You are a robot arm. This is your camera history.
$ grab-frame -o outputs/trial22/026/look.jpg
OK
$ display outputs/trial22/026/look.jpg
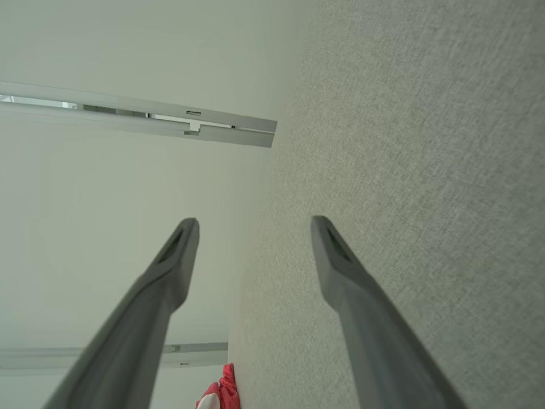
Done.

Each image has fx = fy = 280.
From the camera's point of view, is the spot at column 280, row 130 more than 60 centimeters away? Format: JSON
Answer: {"value": false}
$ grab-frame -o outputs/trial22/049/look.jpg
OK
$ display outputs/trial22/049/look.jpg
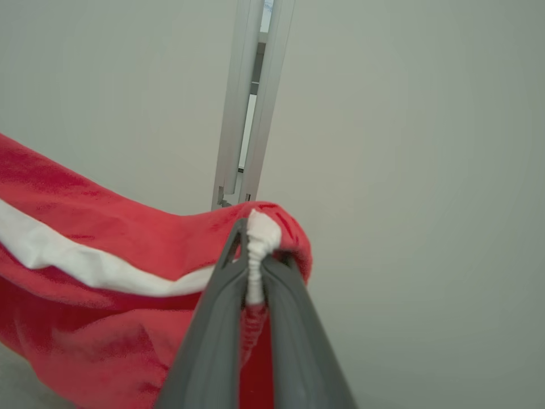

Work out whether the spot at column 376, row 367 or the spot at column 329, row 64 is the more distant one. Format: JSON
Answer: {"value": "spot at column 376, row 367"}
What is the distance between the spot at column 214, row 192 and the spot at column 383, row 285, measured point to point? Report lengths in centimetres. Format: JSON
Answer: {"value_cm": 34.0}
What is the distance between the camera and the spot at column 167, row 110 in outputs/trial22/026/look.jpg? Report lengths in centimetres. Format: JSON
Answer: {"value_cm": 65.6}
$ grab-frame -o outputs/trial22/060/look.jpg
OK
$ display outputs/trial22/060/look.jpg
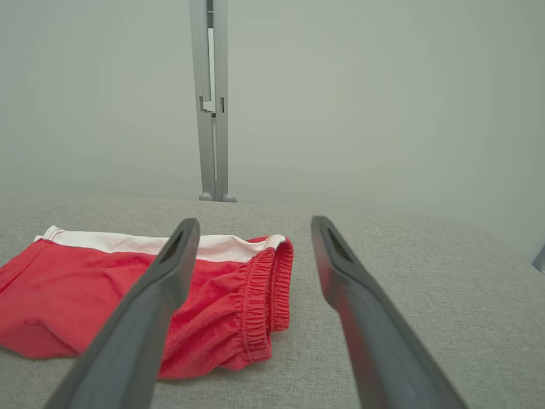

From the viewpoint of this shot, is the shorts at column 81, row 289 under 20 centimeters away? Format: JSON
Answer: {"value": false}
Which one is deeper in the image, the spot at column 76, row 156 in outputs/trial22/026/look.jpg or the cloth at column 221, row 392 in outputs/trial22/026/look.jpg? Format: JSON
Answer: {"value": "spot at column 76, row 156 in outputs/trial22/026/look.jpg"}
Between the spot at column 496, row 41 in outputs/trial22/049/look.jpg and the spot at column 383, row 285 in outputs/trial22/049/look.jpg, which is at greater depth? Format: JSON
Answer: {"value": "spot at column 383, row 285 in outputs/trial22/049/look.jpg"}
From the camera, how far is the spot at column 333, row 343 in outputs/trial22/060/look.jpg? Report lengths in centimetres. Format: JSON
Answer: {"value_cm": 25.7}
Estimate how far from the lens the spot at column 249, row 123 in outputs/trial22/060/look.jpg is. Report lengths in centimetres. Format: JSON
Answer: {"value_cm": 70.4}
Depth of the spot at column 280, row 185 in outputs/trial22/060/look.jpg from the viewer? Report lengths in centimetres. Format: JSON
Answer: {"value_cm": 78.0}
